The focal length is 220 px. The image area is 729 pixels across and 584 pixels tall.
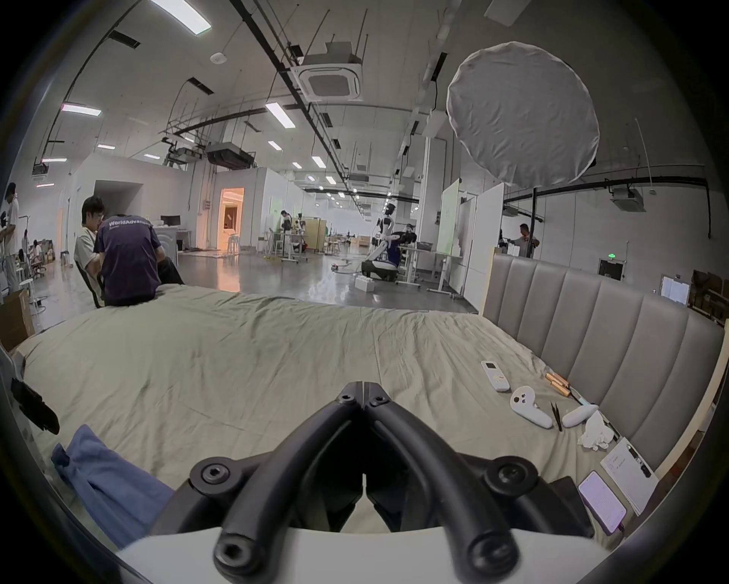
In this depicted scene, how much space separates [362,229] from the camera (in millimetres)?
6808

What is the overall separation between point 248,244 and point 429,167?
5950 millimetres

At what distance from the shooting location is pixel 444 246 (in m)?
3.879

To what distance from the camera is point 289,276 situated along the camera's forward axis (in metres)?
3.854

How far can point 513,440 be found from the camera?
296mm

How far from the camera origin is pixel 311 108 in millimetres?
3961

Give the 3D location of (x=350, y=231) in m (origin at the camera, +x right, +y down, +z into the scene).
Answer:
(-0.458, -1.985, 6.830)

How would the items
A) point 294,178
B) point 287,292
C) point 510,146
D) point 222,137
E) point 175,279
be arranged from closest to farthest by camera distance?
point 510,146 < point 175,279 < point 287,292 < point 222,137 < point 294,178

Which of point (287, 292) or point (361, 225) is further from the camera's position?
point (361, 225)

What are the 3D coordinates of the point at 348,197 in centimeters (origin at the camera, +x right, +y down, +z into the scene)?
(-53.6, -309.7, 663.9)

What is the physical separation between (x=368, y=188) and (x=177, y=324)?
7310 mm

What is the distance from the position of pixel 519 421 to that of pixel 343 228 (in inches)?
275.72

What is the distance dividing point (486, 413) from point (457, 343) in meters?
0.356

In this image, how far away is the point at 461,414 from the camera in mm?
386

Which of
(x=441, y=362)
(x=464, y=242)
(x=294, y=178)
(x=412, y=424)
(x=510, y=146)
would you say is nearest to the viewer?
(x=412, y=424)

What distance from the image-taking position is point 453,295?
3508 millimetres

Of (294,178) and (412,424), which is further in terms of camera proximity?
(294,178)

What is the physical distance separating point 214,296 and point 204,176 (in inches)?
286.04

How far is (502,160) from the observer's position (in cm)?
88.5

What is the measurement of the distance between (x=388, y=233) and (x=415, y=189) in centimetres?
357.1

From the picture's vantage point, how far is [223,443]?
0.246m

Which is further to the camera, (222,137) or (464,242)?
(222,137)

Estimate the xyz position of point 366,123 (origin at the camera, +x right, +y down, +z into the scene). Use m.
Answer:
(0.068, -5.118, 5.247)
